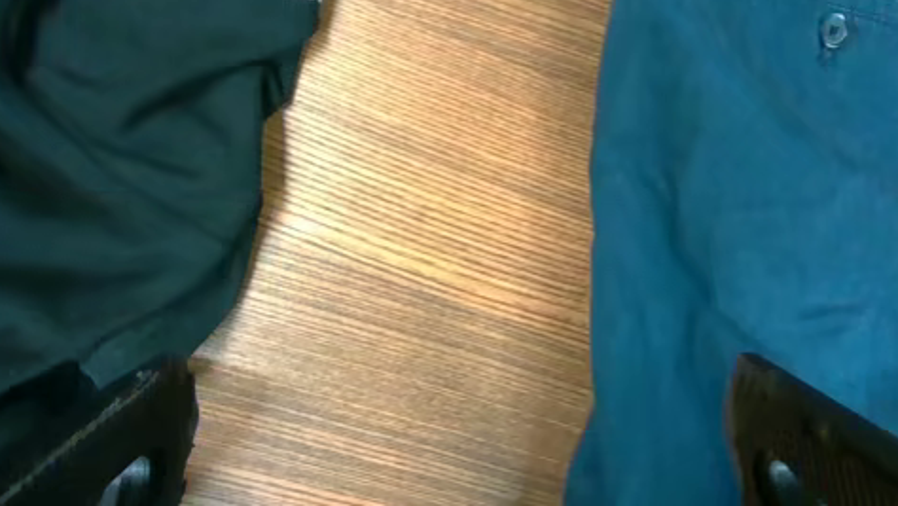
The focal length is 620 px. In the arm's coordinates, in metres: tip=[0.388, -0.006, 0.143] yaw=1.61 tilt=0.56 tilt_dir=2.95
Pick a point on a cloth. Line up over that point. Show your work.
Cloth: at (832, 154)
Spot straight below the gripper: (408, 284)
Error right in the image ≈ 0.185 m
Error up in the image ≈ 0.056 m
Image right, in the arm's axes = (cos(yaw), sin(yaw)) = (cos(1.61), sin(1.61)) = (-0.039, 0.999)
Image up, in the arm's axes = (-sin(yaw), cos(yaw)) = (-0.999, -0.039)
Move = error right · image right + error up · image up = 0.185 · (-0.039, 0.999) + 0.056 · (-0.999, -0.039) = (-0.063, 0.183) m
Target = tip + move = (0.388, -0.006) + (-0.063, 0.183) = (0.325, 0.177) m
Distance to move = √((-0.063)² + 0.183²) = 0.194 m
Already lined up (within 0.02 m)? 0.194 ≥ 0.02, so no
